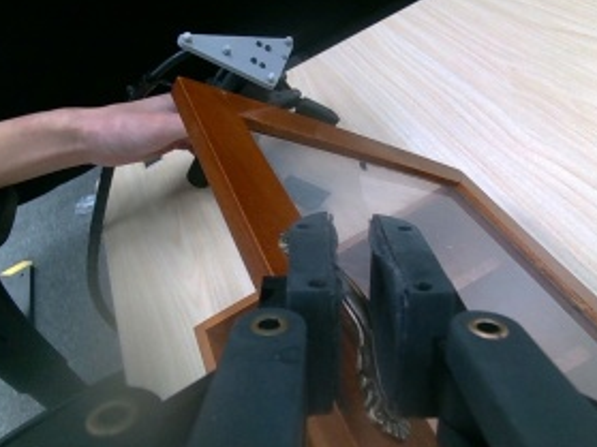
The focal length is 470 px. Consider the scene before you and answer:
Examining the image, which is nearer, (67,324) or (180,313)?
(180,313)

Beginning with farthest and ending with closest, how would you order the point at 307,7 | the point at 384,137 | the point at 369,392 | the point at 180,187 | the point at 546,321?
1. the point at 307,7
2. the point at 180,187
3. the point at 384,137
4. the point at 546,321
5. the point at 369,392

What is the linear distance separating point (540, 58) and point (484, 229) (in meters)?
0.236

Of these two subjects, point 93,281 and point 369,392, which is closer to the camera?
point 369,392

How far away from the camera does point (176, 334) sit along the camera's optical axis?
1.214ft

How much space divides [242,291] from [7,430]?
1.186 metres

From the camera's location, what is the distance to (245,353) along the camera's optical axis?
0.065m

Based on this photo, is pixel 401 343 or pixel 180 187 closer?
pixel 401 343

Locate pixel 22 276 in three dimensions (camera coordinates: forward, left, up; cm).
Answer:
(156.7, 92.1, -17.9)

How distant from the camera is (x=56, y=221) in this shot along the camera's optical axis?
1703mm

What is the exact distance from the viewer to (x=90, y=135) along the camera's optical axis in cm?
37.3

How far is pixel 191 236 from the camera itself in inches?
16.99

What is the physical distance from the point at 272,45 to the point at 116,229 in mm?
245

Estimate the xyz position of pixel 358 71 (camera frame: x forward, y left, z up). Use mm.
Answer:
(509, -66, 167)

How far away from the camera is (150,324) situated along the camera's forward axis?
15.14 inches

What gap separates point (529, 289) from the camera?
10.11 inches

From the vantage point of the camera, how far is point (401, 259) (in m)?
0.088

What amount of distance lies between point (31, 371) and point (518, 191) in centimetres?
53.5

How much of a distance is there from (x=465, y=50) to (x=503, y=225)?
25.7 cm

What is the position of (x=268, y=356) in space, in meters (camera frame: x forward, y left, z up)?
(0.064, 0.004, -0.018)

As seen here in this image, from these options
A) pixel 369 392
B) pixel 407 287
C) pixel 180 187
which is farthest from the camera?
pixel 180 187

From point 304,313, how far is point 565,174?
13.32 inches

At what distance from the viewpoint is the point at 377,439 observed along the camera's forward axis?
0.303 ft
